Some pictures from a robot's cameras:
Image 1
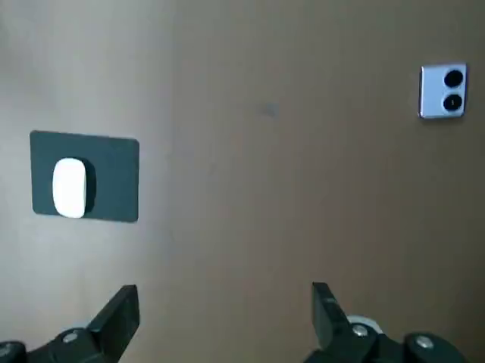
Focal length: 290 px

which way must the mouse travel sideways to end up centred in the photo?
right

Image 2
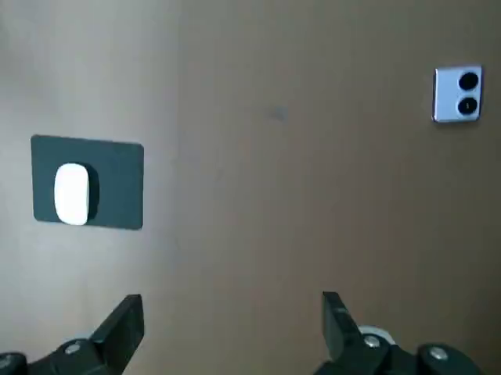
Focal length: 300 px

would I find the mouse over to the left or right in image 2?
left

